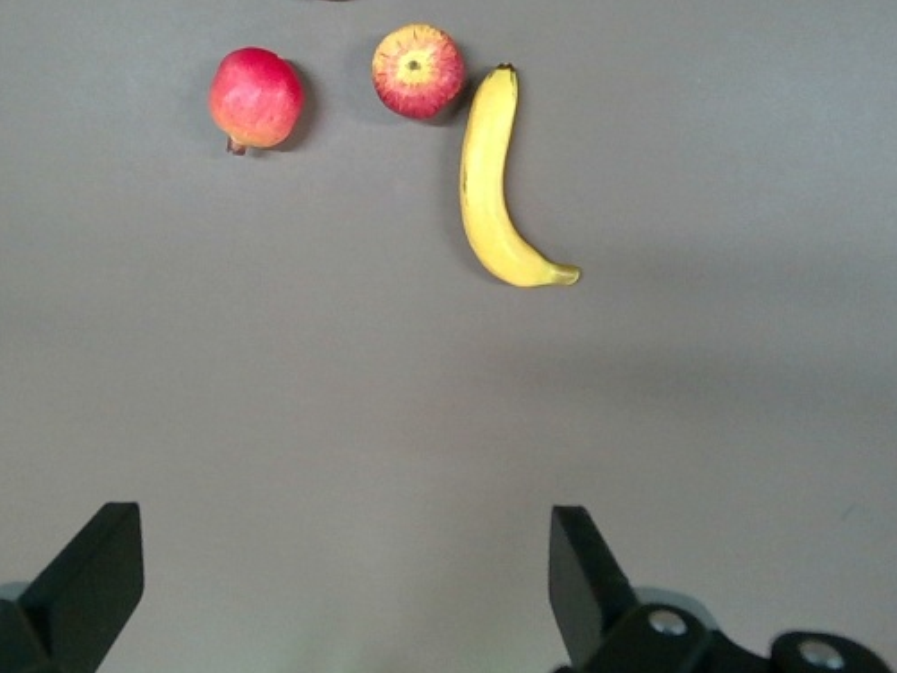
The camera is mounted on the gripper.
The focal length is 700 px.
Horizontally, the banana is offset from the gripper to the right.
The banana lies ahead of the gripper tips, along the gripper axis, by 16 inches.
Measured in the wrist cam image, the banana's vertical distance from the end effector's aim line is 2 inches up.
